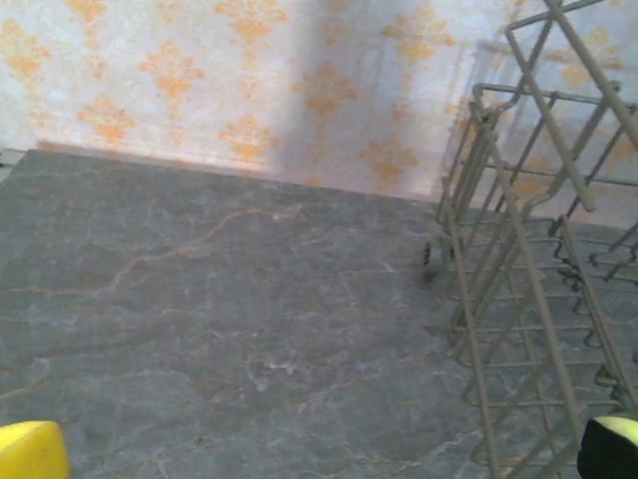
Give me the depth of point (199, 306). (in centimeters) Roughly is fine.
42 cm
For this image, is point (91, 3) less than 21 cm away from the camera?
No
Can you tell me whether point (563, 134) or point (602, 415) is closer to the camera?
Point (602, 415)
Of the two, point (481, 6) and point (392, 471), which is closest to the camera?
Point (392, 471)
Tell me the distance from the viewpoint to point (575, 59). (in centimeters) Roughly is fine.
45 cm
